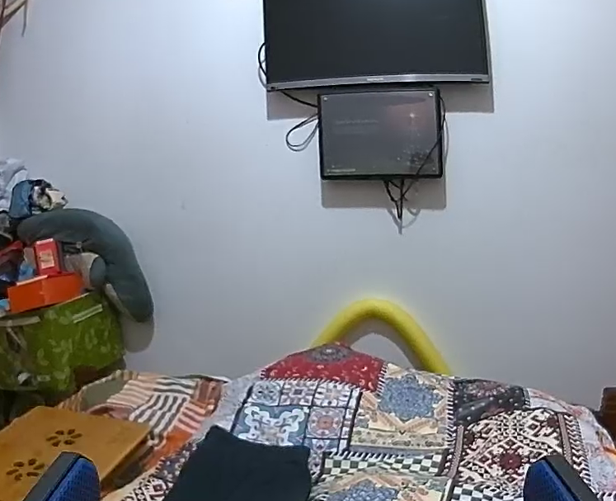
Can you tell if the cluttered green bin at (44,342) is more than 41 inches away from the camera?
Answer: Yes.
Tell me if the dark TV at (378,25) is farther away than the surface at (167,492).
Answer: Yes.
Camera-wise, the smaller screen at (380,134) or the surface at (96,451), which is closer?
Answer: surface at (96,451)
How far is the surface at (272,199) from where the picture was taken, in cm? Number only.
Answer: 178.5
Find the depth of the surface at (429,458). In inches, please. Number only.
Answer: 28.7
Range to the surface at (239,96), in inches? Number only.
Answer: 69.5
